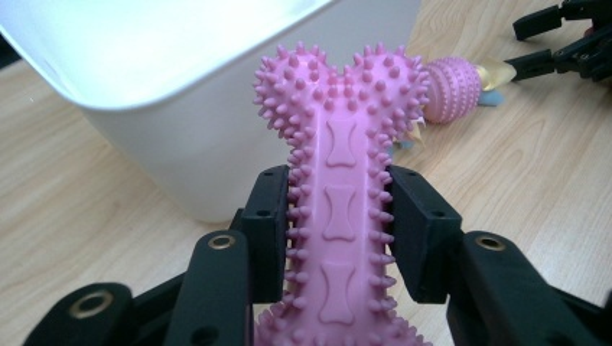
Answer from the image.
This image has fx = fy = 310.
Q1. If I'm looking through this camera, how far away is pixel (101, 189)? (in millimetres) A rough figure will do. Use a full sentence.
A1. Pixel (101, 189) lies at roughly 264 mm from the camera.

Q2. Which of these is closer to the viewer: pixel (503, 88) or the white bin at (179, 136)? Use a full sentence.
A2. Of pixel (503, 88) and the white bin at (179, 136), the camera is closer to the white bin at (179, 136).

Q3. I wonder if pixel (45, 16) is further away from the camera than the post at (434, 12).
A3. I can't answer that: there isn't a post in the photo.

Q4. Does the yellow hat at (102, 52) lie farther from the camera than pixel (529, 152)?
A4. I don't see a yellow hat.

